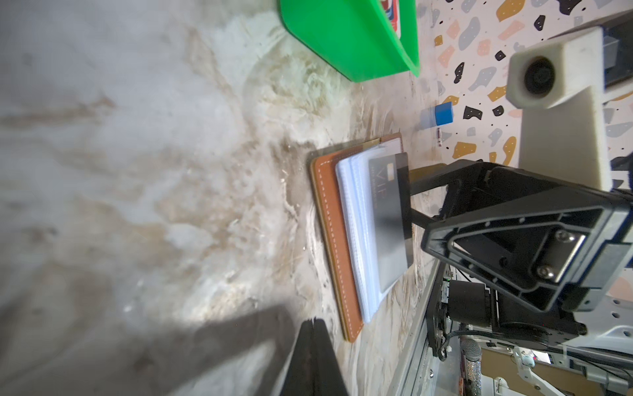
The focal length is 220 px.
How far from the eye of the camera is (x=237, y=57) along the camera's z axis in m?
0.080

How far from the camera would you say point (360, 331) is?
150 millimetres

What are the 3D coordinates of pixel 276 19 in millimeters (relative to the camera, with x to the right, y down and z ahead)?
(-16, -77, 98)

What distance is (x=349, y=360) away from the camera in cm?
13.6

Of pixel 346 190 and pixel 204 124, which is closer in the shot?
pixel 204 124

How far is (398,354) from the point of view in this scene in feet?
0.692

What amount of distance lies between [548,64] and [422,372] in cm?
30.9

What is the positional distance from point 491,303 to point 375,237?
0.325 m

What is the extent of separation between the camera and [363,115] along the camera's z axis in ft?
0.555

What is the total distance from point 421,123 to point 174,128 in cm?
36.6

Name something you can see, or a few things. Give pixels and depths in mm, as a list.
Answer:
- black card [390,219]: 153 mm

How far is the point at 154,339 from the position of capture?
0.057m

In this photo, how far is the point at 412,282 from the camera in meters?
0.262

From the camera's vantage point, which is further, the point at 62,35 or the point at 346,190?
the point at 346,190

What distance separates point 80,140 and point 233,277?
0.051 metres

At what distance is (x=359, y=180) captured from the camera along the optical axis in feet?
0.412

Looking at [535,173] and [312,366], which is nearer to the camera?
[312,366]

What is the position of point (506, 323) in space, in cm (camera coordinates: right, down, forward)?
(27.2, 15.4, 31.1)
